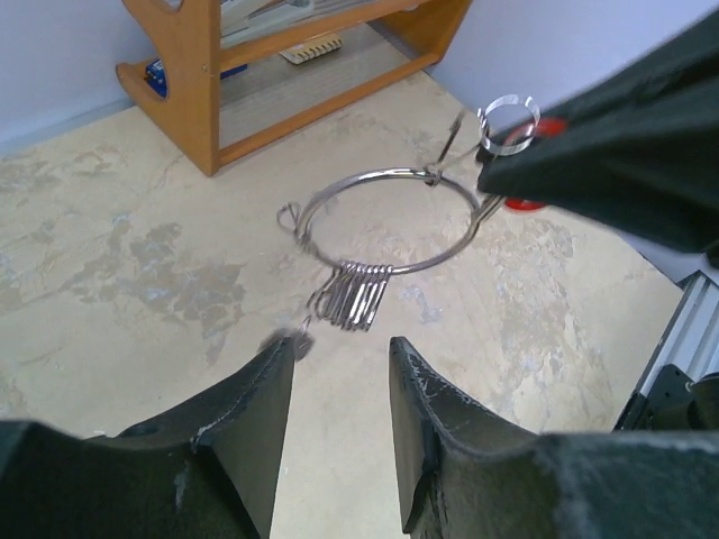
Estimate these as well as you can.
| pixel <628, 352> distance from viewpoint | 58 cm |
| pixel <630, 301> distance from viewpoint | 62 cm |
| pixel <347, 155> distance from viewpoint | 62 cm |
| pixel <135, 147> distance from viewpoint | 53 cm |
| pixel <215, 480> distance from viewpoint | 7 cm |
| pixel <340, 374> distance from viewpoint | 46 cm |
